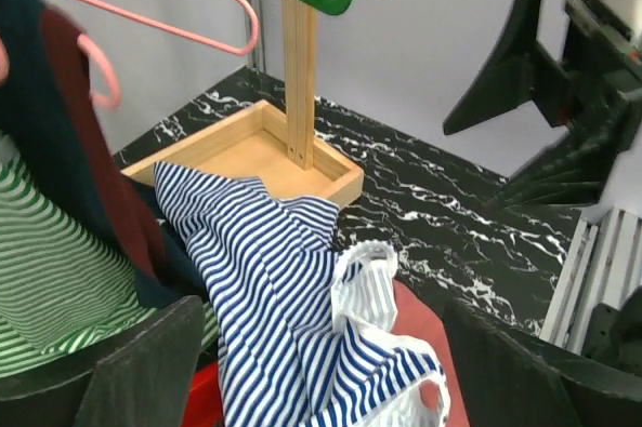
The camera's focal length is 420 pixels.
The fabric located at 41,106 is located 20 centimetres from the end effector's fingertips.
Along the tool axis, the striped cloth located at 321,387 sits beyond the tool tip by 6 centimetres.
